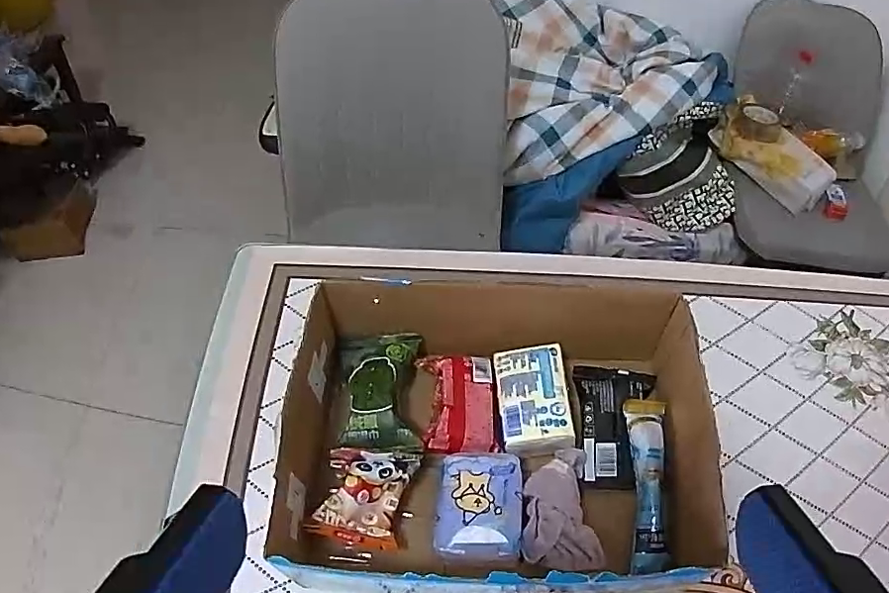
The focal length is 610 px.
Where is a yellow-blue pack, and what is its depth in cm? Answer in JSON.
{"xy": [534, 397], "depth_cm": 53.2}
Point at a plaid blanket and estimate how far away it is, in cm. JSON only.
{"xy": [583, 65], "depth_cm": 113.9}
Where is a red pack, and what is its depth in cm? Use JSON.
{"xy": [459, 407], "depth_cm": 53.8}
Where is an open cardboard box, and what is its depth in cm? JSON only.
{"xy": [667, 333], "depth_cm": 56.3}
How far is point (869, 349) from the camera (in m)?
0.64
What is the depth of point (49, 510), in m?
1.14
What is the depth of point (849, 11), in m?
1.07
